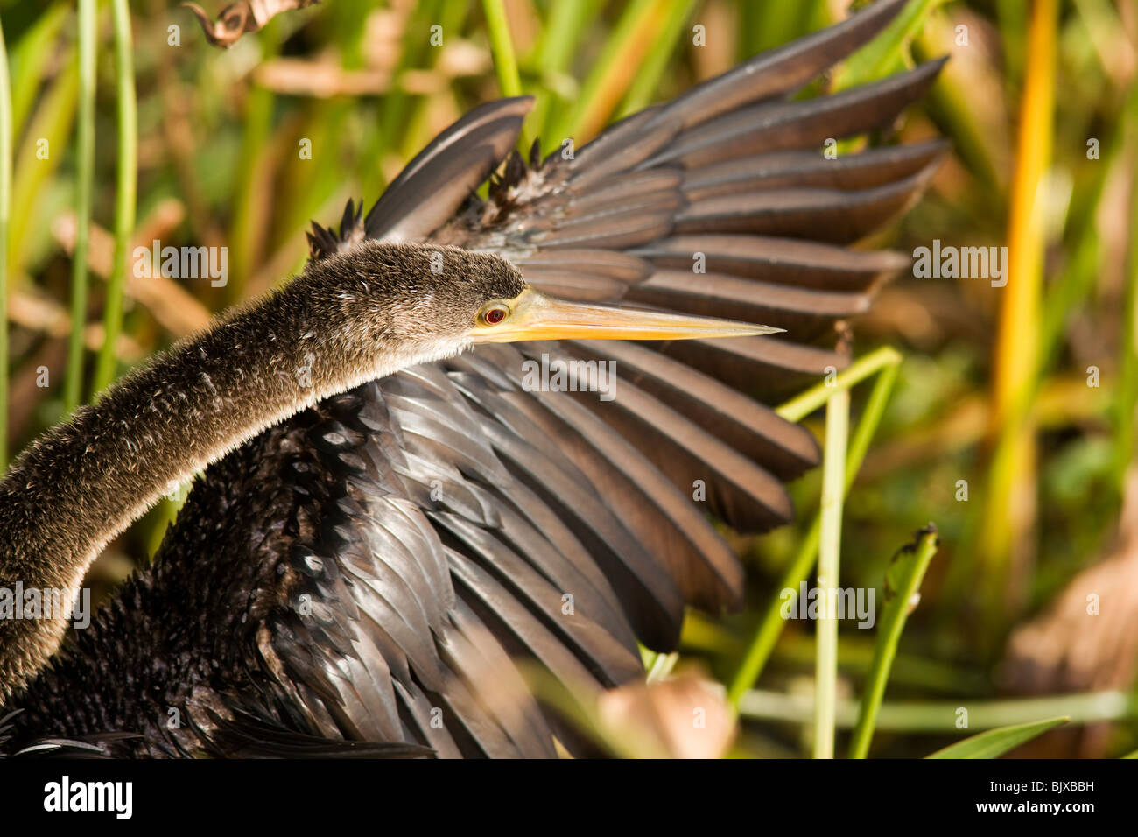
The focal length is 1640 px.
the point at (208,368) to the curled dry leaf at (670,718) straight line:
29.8 cm
point-to-point distance the point at (271,312)–the point at (406,292):
5.7 cm
depth at the curled dry leaf at (670,718):
44.9 cm
